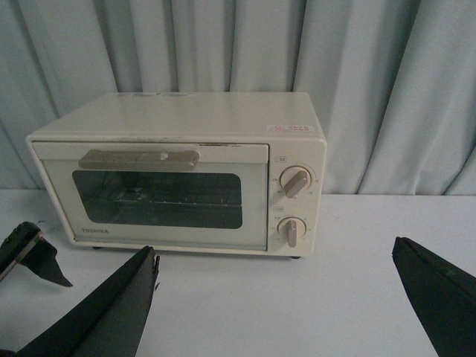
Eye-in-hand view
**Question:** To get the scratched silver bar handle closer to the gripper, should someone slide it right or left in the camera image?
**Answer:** right

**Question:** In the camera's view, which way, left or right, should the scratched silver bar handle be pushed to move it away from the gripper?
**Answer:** left

